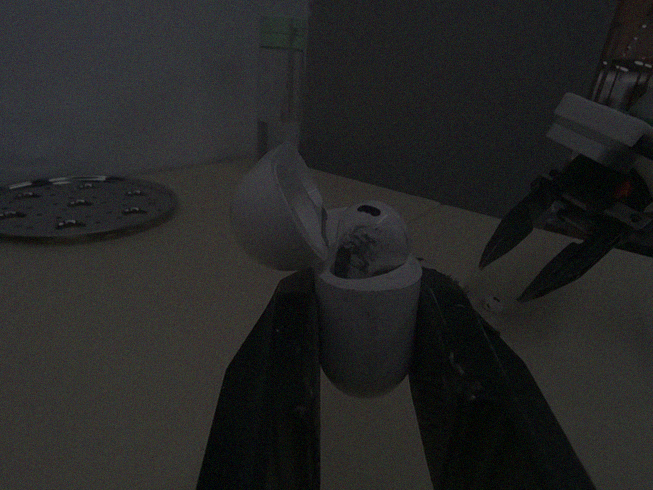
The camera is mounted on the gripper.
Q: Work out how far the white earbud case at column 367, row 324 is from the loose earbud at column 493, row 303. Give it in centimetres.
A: 29.2 cm
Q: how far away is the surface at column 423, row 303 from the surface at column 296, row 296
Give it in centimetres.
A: 2.4 cm
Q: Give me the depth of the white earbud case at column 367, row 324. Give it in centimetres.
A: 7.3 cm
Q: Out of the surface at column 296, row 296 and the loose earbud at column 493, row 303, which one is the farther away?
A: The loose earbud at column 493, row 303
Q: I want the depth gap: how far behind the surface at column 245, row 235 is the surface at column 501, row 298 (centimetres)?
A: 26.8 cm
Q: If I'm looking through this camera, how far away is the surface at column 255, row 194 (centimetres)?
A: 7.4 cm
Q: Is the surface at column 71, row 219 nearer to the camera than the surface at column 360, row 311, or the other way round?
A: The surface at column 360, row 311
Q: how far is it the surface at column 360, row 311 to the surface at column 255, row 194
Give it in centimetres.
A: 2.9 cm
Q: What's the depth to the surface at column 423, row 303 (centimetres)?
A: 7.5 cm
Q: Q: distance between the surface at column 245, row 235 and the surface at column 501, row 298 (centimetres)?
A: 31.8 cm
